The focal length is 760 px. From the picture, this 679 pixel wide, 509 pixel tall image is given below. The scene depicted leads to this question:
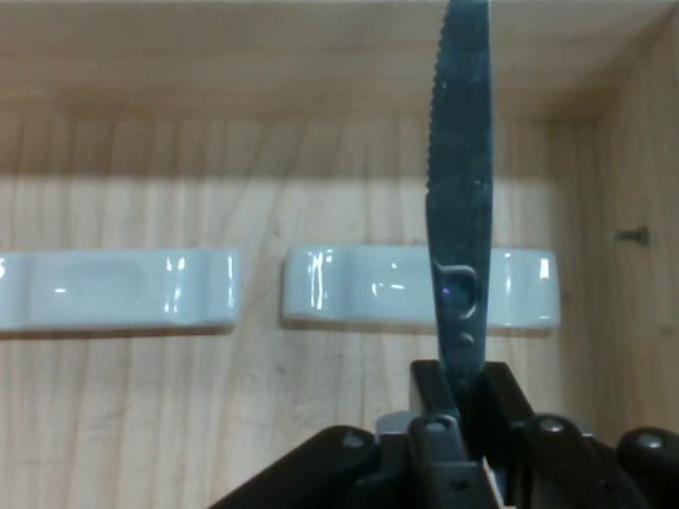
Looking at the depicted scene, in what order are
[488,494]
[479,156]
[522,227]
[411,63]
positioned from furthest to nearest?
[522,227] > [411,63] > [479,156] > [488,494]

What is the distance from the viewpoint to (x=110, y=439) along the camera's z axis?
31.5cm

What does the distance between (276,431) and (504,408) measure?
18.1 centimetres

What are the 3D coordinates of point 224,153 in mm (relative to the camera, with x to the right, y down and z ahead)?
(-53, -47, 355)

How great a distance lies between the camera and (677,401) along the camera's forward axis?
0.878ft

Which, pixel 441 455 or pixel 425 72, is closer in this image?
pixel 441 455

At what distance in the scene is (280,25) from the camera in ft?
0.964

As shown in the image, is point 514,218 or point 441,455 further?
point 514,218

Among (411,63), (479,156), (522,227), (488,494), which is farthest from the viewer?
(522,227)

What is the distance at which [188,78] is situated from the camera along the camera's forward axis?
0.329m

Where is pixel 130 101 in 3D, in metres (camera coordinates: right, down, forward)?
(-0.094, -0.069, 0.346)

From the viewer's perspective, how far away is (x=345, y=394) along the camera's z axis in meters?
0.320

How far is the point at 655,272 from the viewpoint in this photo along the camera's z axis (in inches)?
11.30

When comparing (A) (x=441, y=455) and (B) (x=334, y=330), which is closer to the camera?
(A) (x=441, y=455)

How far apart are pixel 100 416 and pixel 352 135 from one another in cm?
16.7

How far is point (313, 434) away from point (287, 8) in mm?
169

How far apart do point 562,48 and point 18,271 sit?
24.3 centimetres

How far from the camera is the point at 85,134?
35.9 cm

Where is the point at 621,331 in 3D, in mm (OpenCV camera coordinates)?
(118, 32, 320)

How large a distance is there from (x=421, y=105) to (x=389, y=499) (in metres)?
0.241

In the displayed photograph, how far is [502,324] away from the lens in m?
0.321

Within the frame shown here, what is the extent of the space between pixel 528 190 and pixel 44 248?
0.718 feet

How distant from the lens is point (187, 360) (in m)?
0.325
